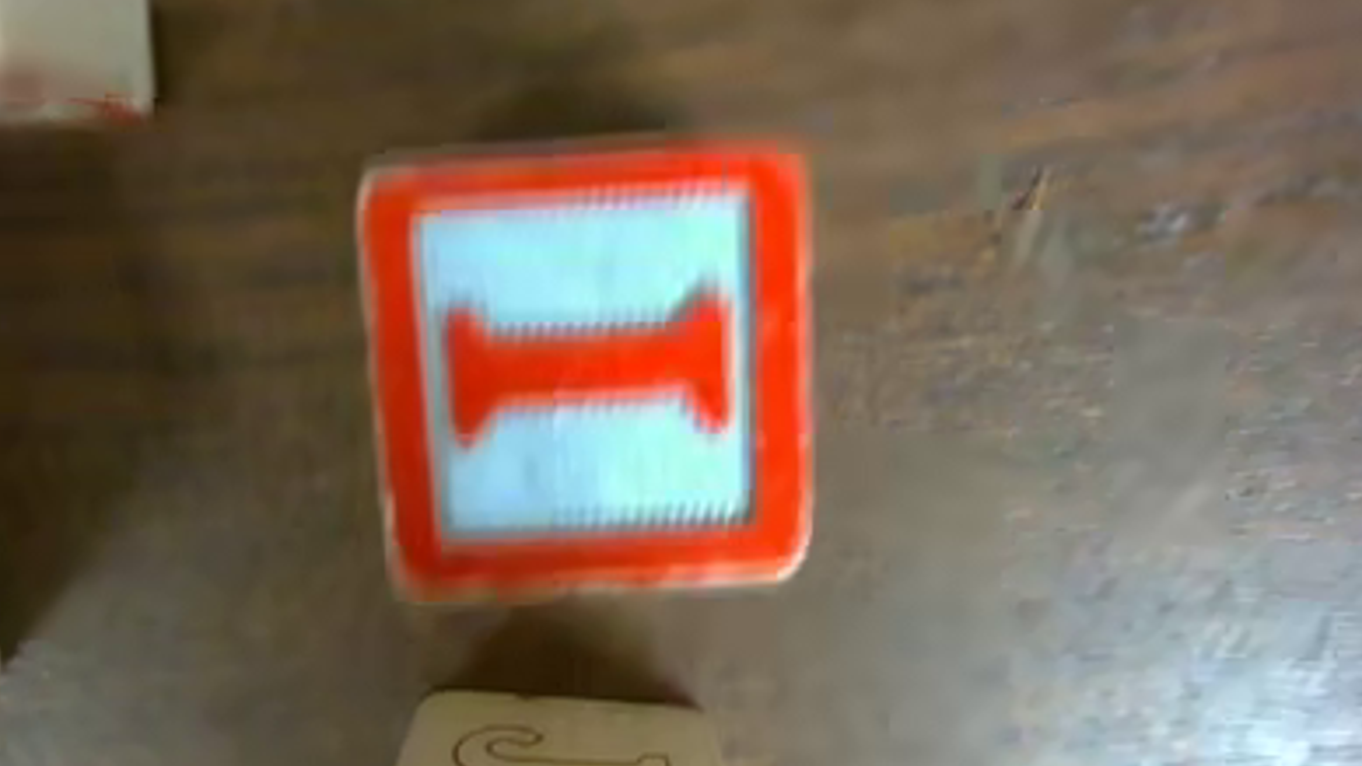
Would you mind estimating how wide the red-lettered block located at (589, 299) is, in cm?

3.0cm.

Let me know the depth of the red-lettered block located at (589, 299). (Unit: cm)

7.7cm.

